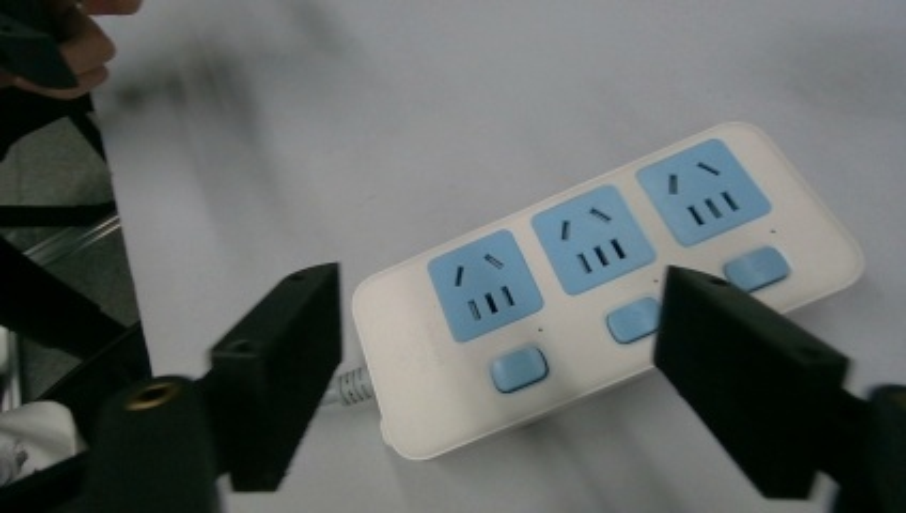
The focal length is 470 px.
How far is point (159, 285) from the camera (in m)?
0.245
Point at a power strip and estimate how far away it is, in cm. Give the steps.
Pixel: (507, 321)
Endpoints: (374, 380), (812, 193)
Size in pixels = √((812 - 374)² + (380 - 193)²) = 476 px
Physical size ≈ 16.4 cm
Depth = focal length · physical size / size in pixels = 470 · 16.4 / 476 = 16.2 cm
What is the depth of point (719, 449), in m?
0.159
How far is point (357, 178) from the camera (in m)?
0.244
